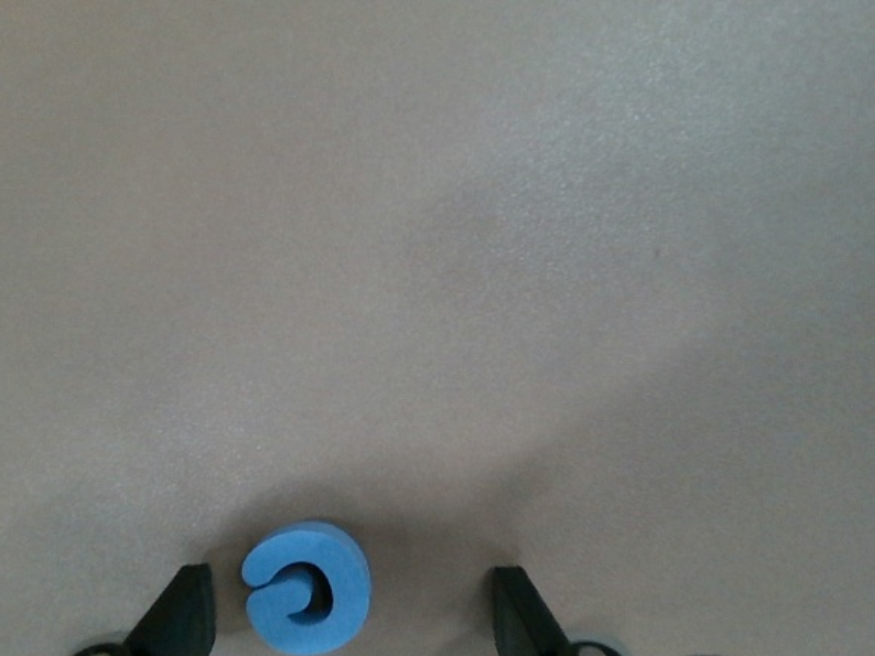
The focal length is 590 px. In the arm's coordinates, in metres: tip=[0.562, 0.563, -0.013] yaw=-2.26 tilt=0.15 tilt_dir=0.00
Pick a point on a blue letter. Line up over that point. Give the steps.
Blue letter: pixel (306, 589)
Going straight down, the gripper lands at: (352, 582)
Offset right in the picture ≈ -0.008 m
Offset up in the picture ≈ 0.006 m
Picture right, in the arm's axes = (cos(yaw), sin(yaw)) = (cos(-2.26), sin(-2.26)) = (-0.636, -0.772)
Picture up, in the arm's axes = (-sin(yaw), cos(yaw)) = (0.772, -0.636)
Move = offset right × picture right + offset up × picture up = -0.008 × (-0.636, -0.772) + 0.006 × (0.772, -0.636) = (0.010, 0.002) m
Goal = tip + move = (0.562, 0.563) + (0.010, 0.002) = (0.572, 0.565) m
Distance to move = √(0.010² + 0.002²) = 0.010 m
Already lined up (within 0.02 m)? 0.010 < 0.02, so yes
